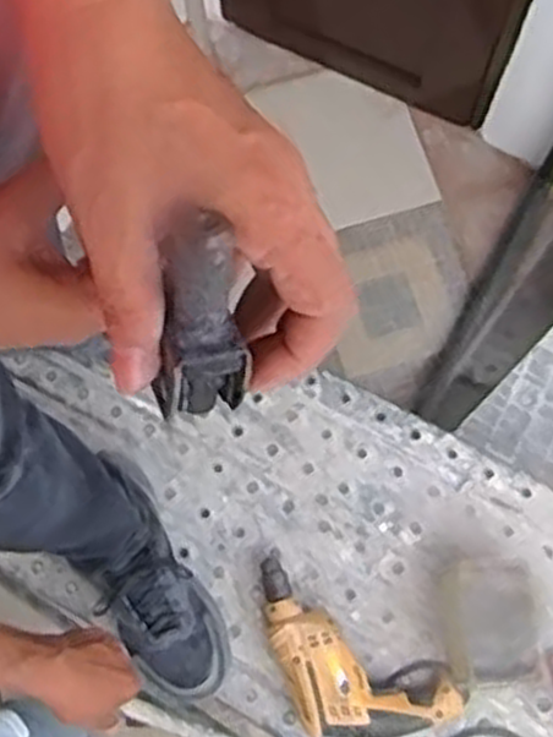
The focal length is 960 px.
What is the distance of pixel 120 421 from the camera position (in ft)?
4.165

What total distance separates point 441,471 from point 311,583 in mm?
216

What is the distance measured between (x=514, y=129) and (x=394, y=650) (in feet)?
4.532

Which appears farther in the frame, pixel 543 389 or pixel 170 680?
pixel 543 389

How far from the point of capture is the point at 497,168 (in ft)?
7.629

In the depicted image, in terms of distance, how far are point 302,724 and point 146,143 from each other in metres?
0.974

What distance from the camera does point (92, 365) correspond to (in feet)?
4.256

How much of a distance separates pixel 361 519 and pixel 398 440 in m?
0.112

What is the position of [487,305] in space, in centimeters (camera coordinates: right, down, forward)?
(48.7, -14.8, 224.7)

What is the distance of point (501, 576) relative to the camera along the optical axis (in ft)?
3.664

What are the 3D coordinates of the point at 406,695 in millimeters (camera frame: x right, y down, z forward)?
(147, 369, 1130)

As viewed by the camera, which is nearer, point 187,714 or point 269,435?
point 187,714

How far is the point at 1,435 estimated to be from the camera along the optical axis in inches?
29.92

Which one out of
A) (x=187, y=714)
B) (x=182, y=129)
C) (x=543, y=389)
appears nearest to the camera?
(x=182, y=129)

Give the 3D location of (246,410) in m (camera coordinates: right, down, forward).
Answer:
(-0.040, 0.054, 1.268)

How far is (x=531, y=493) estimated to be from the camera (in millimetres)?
1237

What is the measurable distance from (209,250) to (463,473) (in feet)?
3.302

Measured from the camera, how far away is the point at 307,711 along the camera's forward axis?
3.676ft

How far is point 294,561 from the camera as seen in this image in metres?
1.206

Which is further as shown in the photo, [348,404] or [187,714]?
[348,404]

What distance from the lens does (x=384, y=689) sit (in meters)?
1.135

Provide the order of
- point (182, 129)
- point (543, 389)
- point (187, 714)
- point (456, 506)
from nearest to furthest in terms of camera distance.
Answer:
point (182, 129)
point (187, 714)
point (456, 506)
point (543, 389)

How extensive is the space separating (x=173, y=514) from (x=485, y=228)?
1361mm
